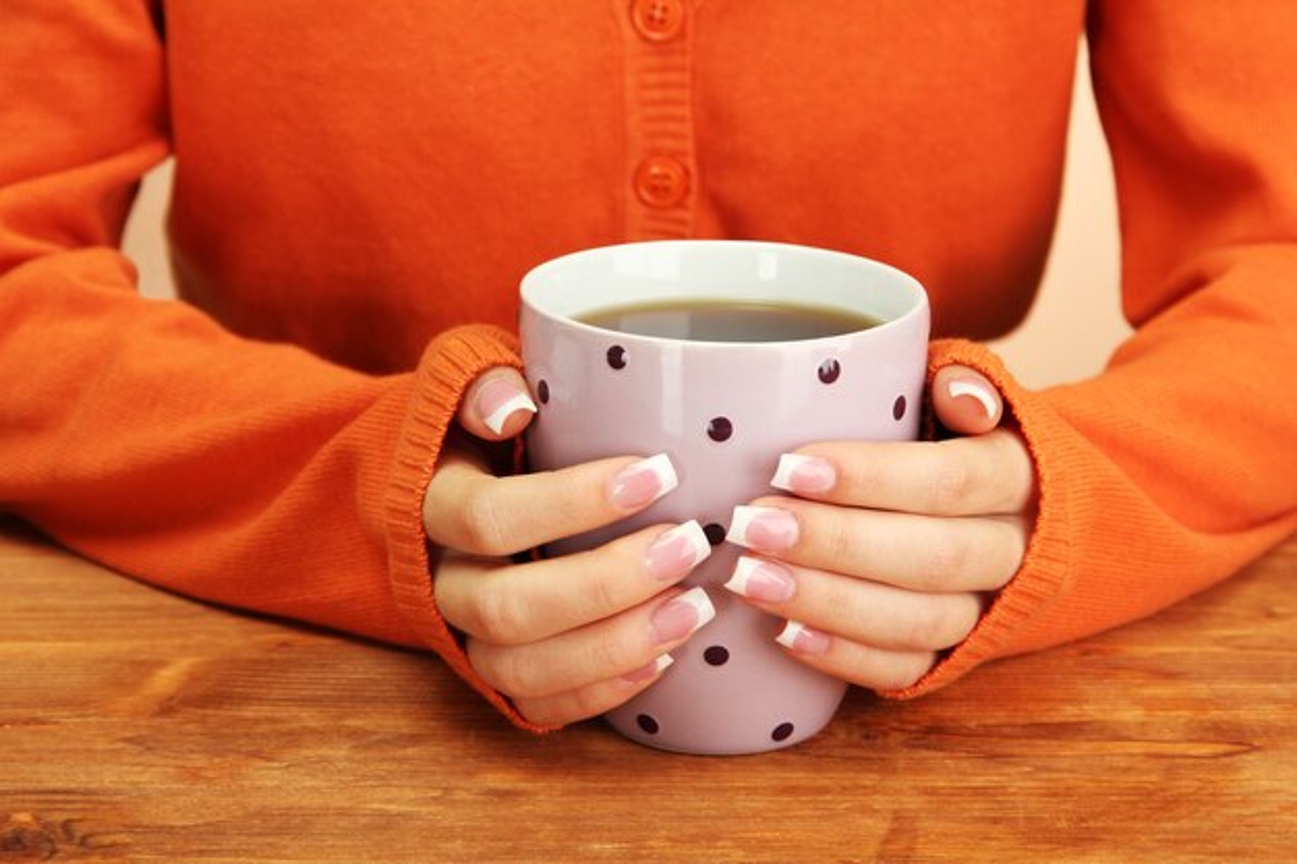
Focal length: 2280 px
What size is the mug rim along its longest edge, in centimetres? -> roughly 10.0 cm
I'd like to know the width of the lilac mug seen at (x=719, y=440). Give it in centimetres. -> roughly 9.1 cm
The lilac mug seen at (x=719, y=440) is how far from the camera, in centimetres? -> roughly 52.4 cm
What distance separates the mug rim from the camera, in centimetres? -> roughly 59.8 cm
